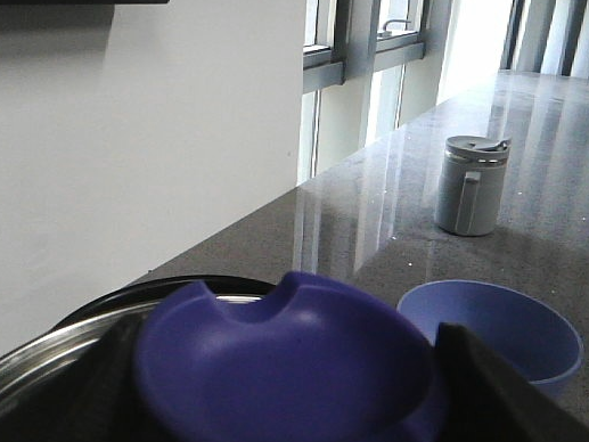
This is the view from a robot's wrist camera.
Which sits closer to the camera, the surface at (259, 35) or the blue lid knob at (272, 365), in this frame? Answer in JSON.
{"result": "blue lid knob at (272, 365)"}
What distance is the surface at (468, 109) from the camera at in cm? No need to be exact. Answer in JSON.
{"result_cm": 154}
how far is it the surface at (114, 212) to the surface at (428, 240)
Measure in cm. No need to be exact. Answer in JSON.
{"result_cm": 42}
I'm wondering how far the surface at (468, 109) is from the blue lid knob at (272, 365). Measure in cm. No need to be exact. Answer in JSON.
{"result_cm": 155}
